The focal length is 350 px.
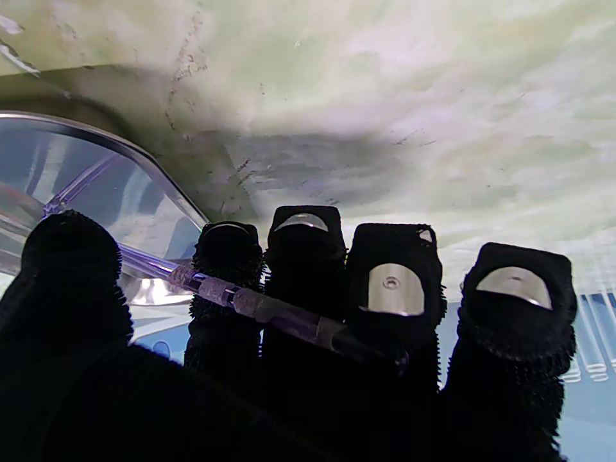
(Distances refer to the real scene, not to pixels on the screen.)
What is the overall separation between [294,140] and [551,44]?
2.67 inches

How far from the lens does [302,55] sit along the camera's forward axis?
0.079 meters

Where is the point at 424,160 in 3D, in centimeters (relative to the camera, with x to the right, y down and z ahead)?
(4.1, -2.5, 12.4)

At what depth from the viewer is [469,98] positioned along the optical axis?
9.5cm

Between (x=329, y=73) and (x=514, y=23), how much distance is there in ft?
0.132

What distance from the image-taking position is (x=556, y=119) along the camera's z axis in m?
0.104

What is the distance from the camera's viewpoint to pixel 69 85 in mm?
83

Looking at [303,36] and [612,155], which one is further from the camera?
[612,155]

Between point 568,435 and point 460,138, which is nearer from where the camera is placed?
point 460,138

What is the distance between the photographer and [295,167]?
0.407ft

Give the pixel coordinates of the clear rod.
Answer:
(256,308)

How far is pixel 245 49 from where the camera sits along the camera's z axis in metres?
0.076

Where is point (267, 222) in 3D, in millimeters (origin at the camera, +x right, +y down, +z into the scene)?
(-19, -4, 167)

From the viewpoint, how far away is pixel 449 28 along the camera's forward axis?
0.243 ft

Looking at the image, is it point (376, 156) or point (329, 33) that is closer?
point (329, 33)

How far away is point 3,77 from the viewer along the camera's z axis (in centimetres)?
7.8

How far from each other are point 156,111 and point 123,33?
0.081 ft

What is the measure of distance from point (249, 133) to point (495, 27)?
0.066 m
